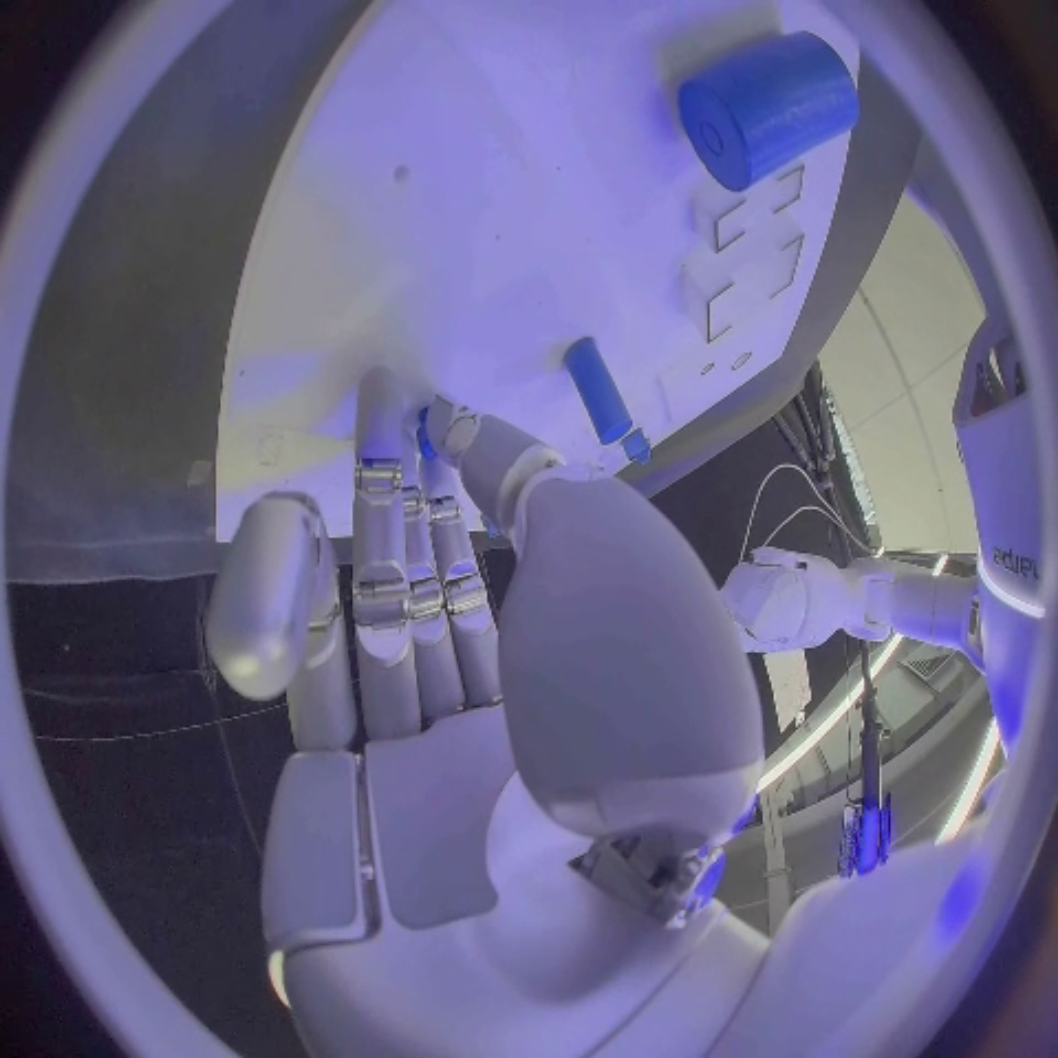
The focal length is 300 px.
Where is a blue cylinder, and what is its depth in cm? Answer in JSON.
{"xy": [585, 364], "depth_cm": 12.2}
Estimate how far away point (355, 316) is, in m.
0.081
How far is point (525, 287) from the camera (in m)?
0.100
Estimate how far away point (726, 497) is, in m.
0.636
